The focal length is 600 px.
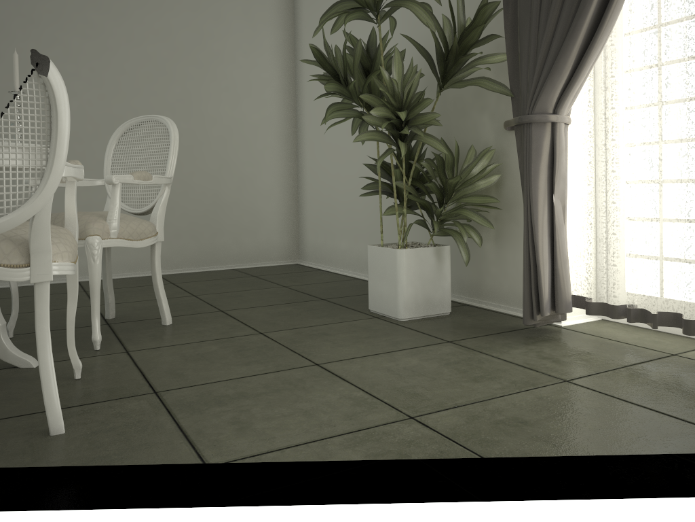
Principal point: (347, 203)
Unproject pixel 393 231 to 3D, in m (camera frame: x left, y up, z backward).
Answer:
(-0.31, -0.18, -4.03)

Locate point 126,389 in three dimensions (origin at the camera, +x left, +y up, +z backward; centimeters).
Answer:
(73, -61, -198)

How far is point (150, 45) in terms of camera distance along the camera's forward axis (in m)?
4.79

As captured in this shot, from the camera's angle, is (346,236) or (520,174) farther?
(346,236)

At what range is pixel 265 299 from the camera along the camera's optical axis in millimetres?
3616

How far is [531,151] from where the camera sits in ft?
8.17

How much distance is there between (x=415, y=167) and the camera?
3203 mm

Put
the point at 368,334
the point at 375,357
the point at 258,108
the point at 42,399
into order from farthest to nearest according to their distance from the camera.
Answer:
the point at 258,108
the point at 368,334
the point at 375,357
the point at 42,399

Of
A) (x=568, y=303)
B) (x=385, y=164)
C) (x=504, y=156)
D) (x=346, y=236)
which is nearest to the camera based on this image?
(x=568, y=303)

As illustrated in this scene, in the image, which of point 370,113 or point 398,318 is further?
point 398,318

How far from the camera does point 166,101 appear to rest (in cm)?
486

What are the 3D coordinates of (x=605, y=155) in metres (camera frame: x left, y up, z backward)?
(-1.08, 0.20, -2.50)

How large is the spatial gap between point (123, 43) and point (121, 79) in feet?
0.93

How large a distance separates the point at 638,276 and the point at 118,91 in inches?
154

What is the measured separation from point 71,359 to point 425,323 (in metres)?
1.55

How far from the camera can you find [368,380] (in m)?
2.02

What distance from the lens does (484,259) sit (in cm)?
325

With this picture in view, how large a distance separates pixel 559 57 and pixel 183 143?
337 centimetres

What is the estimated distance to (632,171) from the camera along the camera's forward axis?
7.77ft

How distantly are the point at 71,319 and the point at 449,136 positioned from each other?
2244 millimetres

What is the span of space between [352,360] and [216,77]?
11.2 ft

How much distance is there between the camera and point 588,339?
8.26ft

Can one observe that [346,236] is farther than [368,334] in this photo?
Yes
